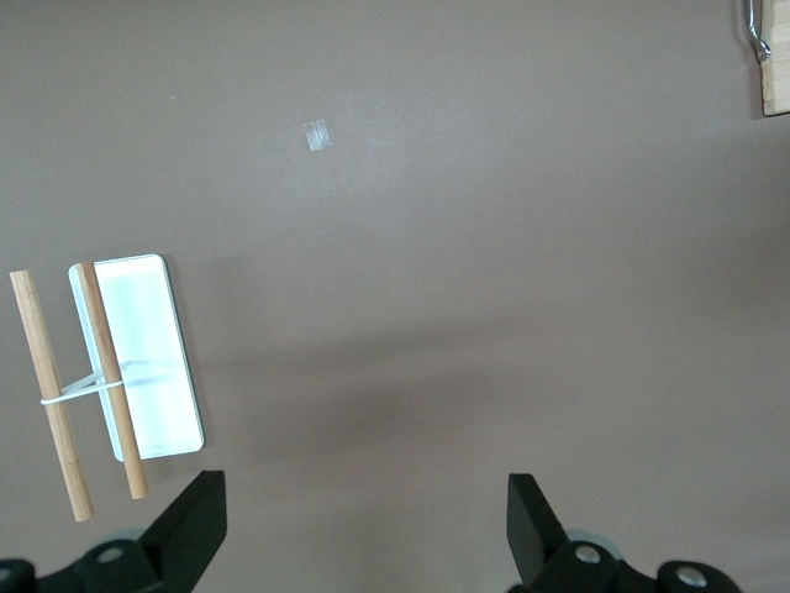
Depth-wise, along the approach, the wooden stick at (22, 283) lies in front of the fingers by 254 mm.
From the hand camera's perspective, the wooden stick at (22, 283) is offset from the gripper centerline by 56 mm up.
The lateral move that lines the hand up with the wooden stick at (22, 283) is 318 mm left.
